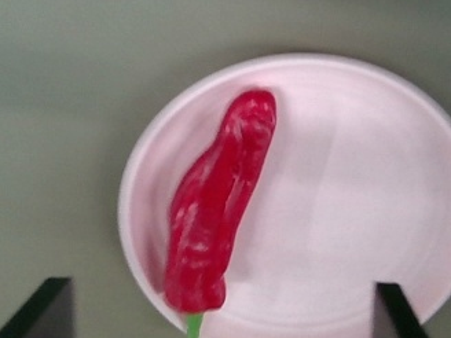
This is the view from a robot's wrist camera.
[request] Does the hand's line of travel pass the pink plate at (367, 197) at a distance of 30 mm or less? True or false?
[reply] false
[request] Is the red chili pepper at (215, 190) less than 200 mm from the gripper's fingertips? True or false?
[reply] true
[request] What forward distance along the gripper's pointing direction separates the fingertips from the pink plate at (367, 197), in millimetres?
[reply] 142 mm
